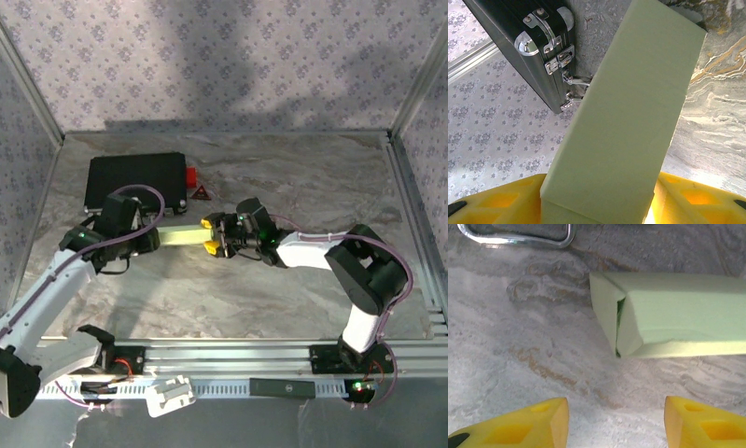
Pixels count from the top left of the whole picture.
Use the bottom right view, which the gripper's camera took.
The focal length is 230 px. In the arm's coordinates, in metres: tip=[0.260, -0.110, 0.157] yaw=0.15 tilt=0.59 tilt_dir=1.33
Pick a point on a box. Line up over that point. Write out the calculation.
Box: at (704, 319)
Where the gripper would land: (580, 371)
Gap right in the image: about 0.057 m
Gap up in the image: about 0.040 m
Image right, in the arm's axes = (cos(yaw), sin(yaw)) = (cos(0.15), sin(0.15)) = (0.989, 0.149)
Image up, in the arm's axes = (-sin(yaw), cos(yaw)) = (-0.149, 0.989)
Move = gap right * image right + gap up * image up = 0.057 * (0.989, 0.149) + 0.040 * (-0.149, 0.989) = (0.050, 0.048) m
Goal = tip + move = (0.260, -0.110) + (0.050, 0.048) = (0.310, -0.062) m
Distance to move = sqrt(0.050^2 + 0.048^2) = 0.069 m
Lined up before the move (within 0.02 m)? 0.069 >= 0.02, so no
